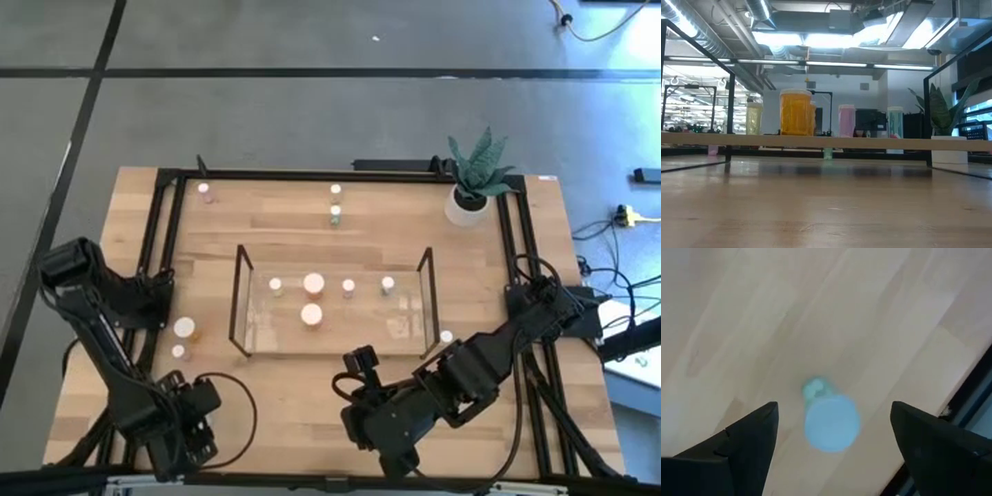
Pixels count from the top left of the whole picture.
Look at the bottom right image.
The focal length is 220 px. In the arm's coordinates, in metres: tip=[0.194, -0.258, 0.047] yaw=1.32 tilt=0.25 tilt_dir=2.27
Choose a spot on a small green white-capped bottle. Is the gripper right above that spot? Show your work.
Small green white-capped bottle: pixel (828, 421)
Spot straight below the gripper: (833, 412)
Error right in the image ≈ -0.005 m
Error up in the image ≈ -0.001 m
Image right, in the arm's axes = (cos(yaw), sin(yaw)) = (cos(1.32), sin(1.32)) = (0.248, 0.969)
Image up, in the arm's axes = (-sin(yaw), cos(yaw)) = (-0.969, 0.248)
Move = error right × image right + error up × image up = -0.005 × (0.248, 0.969) + (-0.001) × (-0.969, 0.248) = (0.000, -0.005) m
Goal = tip + move = (0.194, -0.258) + (0.000, -0.005) = (0.194, -0.263) m
Distance to move = √(0.000² + (-0.005)²) = 0.005 m
Lined up (within 0.02 m)? 0.005 < 0.02, so yes
